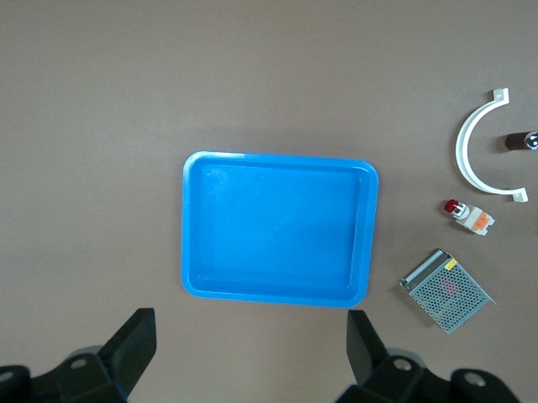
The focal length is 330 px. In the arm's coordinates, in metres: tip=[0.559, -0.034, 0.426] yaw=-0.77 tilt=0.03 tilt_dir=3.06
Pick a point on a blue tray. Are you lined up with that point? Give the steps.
Blue tray: at (279, 226)
Where the gripper would land: (272, 213)
Offset right in the picture ≈ 0.012 m
Offset up in the picture ≈ -0.024 m
Picture right, in the arm's axes = (cos(yaw), sin(yaw)) = (cos(-0.77), sin(-0.77)) = (0.718, -0.696)
Picture up, in the arm's axes = (-sin(yaw), cos(yaw)) = (0.696, 0.718)
Move = offset right · picture right + offset up · picture up = 0.012 · (0.718, -0.696) + (-0.024) · (0.696, 0.718) = (-0.008, -0.026) m
New position = tip + move = (0.559, -0.034) + (-0.008, -0.026) = (0.551, -0.060) m
Length of the move = √((-0.008)² + (-0.026)²) = 0.027 m
Lined up (within 0.02 m)? 0.027 ≥ 0.02, so no
